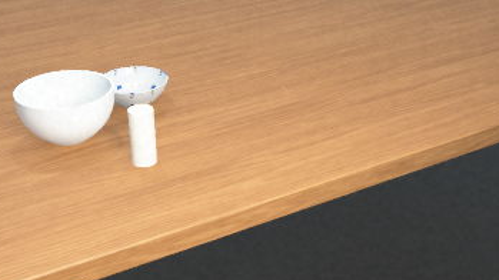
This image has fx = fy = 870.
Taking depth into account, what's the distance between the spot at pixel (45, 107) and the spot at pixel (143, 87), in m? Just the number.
0.156

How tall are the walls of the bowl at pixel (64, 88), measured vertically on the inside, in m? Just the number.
0.066

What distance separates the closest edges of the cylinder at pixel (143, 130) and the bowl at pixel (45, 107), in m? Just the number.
0.050

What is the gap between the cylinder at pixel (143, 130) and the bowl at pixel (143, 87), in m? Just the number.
0.113

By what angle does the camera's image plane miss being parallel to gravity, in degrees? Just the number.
27

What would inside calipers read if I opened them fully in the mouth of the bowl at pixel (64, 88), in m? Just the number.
0.120

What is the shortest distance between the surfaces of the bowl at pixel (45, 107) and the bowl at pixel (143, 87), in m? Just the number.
0.017

